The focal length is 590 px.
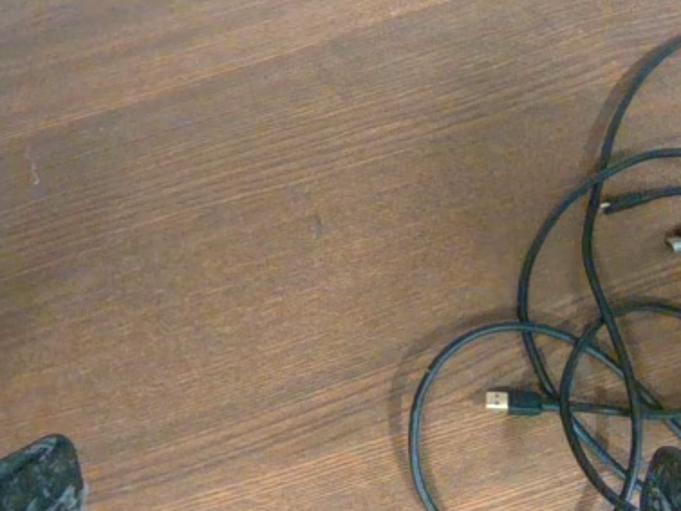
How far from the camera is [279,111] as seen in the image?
432 mm

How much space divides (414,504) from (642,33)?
0.355m

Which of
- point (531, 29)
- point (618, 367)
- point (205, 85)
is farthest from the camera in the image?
point (205, 85)

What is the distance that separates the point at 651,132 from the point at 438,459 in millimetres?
257

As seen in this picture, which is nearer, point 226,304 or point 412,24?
point 226,304

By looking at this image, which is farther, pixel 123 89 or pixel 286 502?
pixel 123 89

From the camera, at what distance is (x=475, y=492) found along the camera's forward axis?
0.336 m

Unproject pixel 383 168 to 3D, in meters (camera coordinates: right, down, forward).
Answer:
(0.030, -0.060, 0.405)

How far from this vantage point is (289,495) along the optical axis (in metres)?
0.351

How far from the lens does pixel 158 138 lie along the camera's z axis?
1.445ft

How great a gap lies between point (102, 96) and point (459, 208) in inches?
11.20

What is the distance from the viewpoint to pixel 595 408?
33.6cm

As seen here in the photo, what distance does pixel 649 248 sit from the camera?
1.183ft

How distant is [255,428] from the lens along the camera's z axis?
14.43 inches

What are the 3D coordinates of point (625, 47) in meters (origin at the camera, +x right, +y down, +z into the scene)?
(0.202, -0.147, 0.404)

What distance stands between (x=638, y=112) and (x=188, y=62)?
1.078 ft

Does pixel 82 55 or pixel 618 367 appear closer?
pixel 618 367

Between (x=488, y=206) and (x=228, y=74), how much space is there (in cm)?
21.8

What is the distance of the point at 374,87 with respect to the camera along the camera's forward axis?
42.5 centimetres

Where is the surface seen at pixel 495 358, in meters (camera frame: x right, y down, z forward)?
(0.096, 0.064, 0.356)

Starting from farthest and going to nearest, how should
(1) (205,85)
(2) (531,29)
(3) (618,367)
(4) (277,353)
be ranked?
(1) (205,85) → (2) (531,29) → (4) (277,353) → (3) (618,367)

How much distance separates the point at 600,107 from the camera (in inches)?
15.51

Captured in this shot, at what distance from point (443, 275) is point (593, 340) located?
0.329 feet
